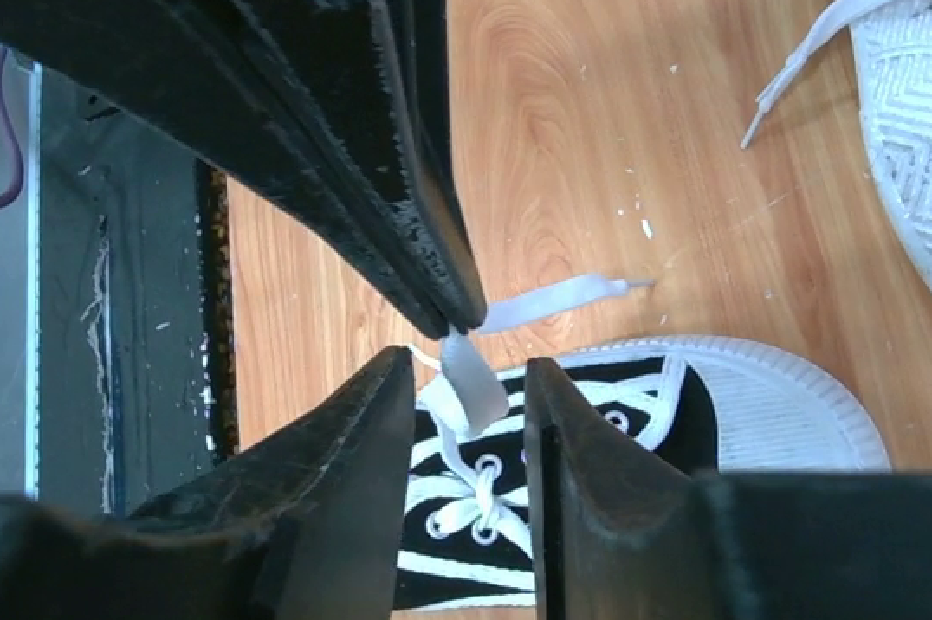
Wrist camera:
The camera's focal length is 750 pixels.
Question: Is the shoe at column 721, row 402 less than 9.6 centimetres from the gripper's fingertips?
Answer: no

